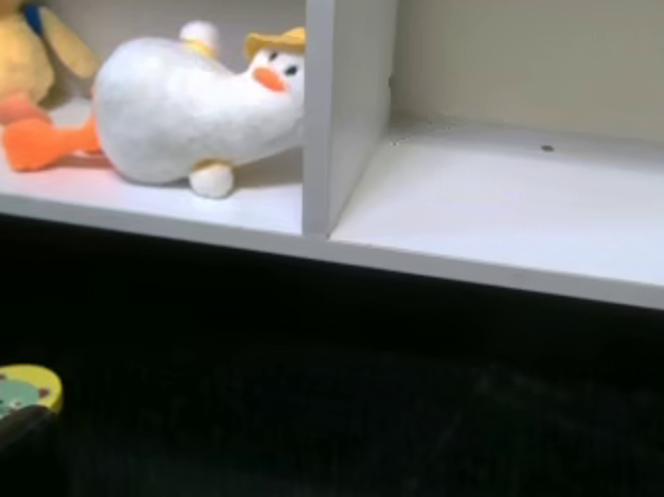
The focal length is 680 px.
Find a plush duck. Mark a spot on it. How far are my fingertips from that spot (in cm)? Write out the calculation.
Where the fingertips would meet: at (389, 424), depth ≈ 9.9 cm
Plush duck: at (192, 120), depth ≈ 33.7 cm
Forward = object depth - fingertip depth = 33.7 - 9.9 = 23.8 cm
Right of the fingertips ≈ -9.8 cm
Down from the fingertips ≈ -8.0 cm
Distance = √(forward² + right² + down²) = √(23.8² + (-9.8)² + (-8.0)²) = 27.0 cm
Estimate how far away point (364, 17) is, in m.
0.341
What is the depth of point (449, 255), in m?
0.319
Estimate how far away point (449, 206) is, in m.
0.367
